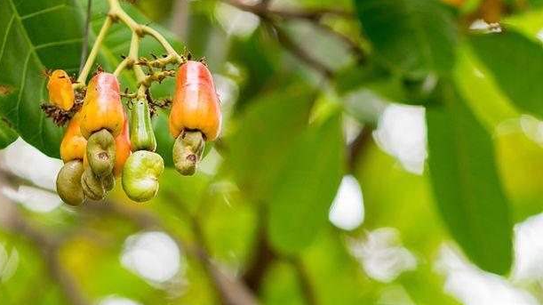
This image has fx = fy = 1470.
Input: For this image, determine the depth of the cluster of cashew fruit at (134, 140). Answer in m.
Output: 0.798 m
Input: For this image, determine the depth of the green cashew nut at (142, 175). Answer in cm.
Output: 77.7 cm
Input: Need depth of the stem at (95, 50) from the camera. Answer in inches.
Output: 33.2 in
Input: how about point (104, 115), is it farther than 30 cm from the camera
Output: yep
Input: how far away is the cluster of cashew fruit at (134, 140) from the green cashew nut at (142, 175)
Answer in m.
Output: 0.028 m
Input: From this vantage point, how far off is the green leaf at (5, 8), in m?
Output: 0.866 m
